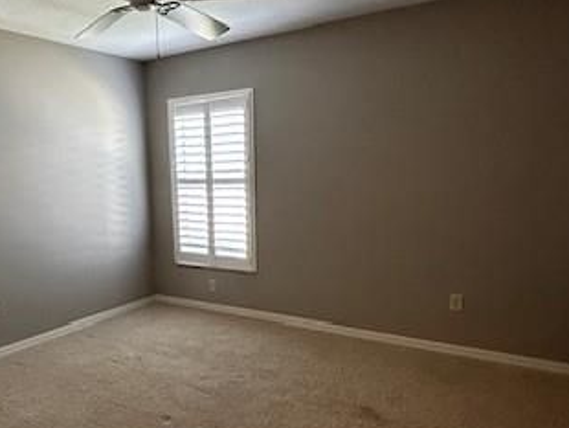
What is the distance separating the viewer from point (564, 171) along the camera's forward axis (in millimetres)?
3313

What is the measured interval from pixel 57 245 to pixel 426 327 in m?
3.07

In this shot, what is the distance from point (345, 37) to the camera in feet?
12.7

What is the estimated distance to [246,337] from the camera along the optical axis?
3.93 m

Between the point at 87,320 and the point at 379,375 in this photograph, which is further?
the point at 87,320

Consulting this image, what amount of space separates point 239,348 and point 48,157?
87.8 inches

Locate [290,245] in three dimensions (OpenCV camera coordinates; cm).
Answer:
(2, 29, 420)

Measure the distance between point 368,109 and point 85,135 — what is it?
94.9 inches

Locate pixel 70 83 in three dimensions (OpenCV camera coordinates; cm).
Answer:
(-186, -111, 397)

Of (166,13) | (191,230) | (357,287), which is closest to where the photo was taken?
(166,13)

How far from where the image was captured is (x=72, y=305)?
4001 millimetres

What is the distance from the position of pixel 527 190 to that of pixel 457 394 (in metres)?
1.40

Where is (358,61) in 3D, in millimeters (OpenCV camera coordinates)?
(518, -1131, 3836)

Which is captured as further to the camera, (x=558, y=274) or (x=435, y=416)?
(x=558, y=274)

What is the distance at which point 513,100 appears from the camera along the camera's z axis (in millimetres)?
3407

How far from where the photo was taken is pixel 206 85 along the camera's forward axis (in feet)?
14.5

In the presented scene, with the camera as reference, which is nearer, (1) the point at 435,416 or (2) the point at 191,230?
(1) the point at 435,416

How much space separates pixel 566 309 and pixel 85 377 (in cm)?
322

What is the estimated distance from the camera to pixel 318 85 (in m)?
3.99

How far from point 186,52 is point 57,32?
119 cm

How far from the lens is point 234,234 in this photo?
4445 mm

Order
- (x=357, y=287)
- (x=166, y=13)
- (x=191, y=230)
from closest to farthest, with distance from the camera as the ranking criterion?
1. (x=166, y=13)
2. (x=357, y=287)
3. (x=191, y=230)

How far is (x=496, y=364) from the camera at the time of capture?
11.5 ft
